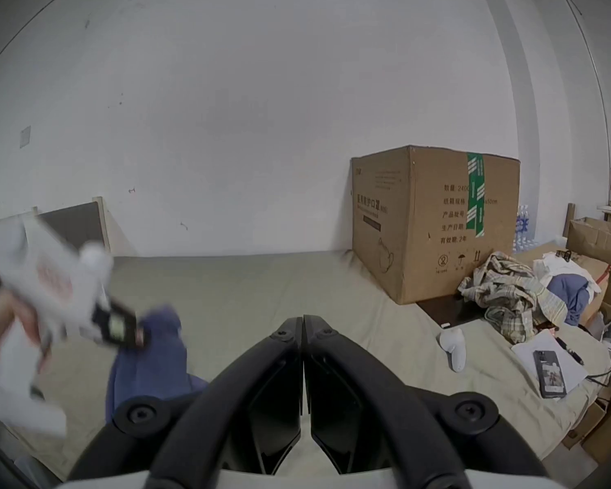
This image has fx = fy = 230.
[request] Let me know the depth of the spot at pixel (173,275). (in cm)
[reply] 93.2 cm
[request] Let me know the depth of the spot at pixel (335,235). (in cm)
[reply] 125.4 cm
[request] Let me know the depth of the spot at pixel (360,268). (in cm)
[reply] 100.6 cm
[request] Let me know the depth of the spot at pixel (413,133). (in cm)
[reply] 109.9 cm
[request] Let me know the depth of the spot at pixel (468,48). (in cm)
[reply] 91.2 cm
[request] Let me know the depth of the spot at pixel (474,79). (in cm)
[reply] 99.0 cm
